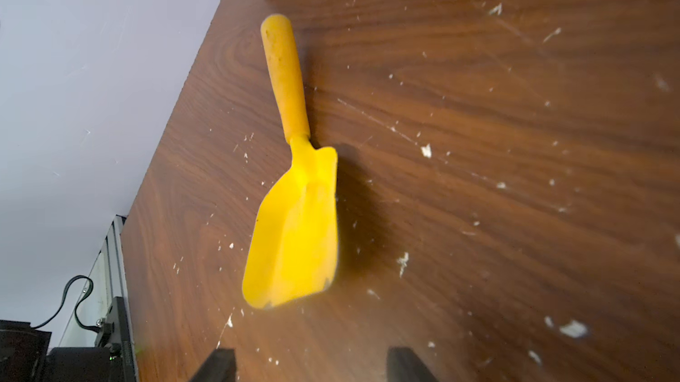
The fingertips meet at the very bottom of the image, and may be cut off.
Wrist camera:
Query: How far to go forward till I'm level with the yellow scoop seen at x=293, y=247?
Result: About 3.2 in.
